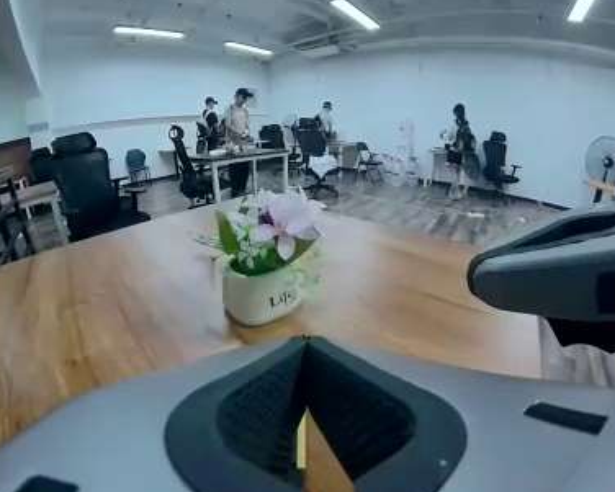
Prompt: For the log: distance between the surface at (363,20) and the surface at (105,178) in metres?
Response: 4.40 m

Prompt: Which is nearer to us in this shot, the surface at (363,20) or the surface at (396,92)?
Response: The surface at (363,20)

Prompt: Distance from the surface at (396,92) to the surface at (211,308) in metres?
Response: 5.51 m

